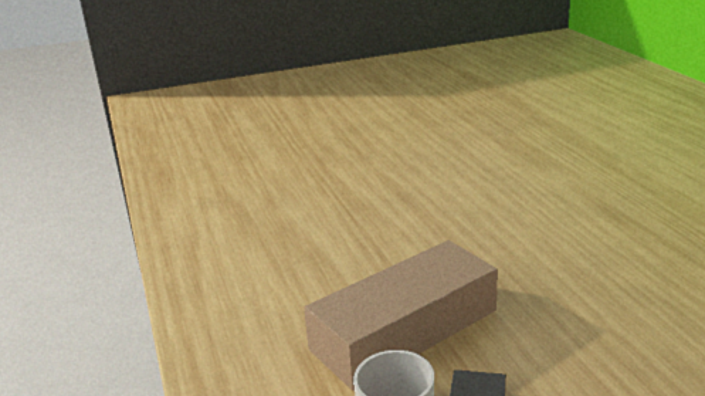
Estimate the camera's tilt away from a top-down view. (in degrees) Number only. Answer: 62
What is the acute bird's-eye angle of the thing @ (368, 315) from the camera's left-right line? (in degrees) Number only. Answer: 35
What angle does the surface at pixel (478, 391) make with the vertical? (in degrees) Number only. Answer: 90
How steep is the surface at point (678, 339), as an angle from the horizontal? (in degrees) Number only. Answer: 0
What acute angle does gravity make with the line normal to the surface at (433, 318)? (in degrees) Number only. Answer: 90
